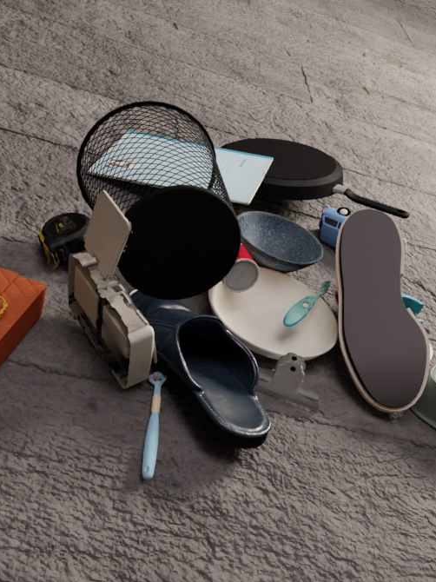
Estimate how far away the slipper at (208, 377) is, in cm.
91.3
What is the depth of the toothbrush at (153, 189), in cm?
124.7
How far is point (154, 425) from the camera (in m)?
0.842
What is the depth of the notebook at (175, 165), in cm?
126.0
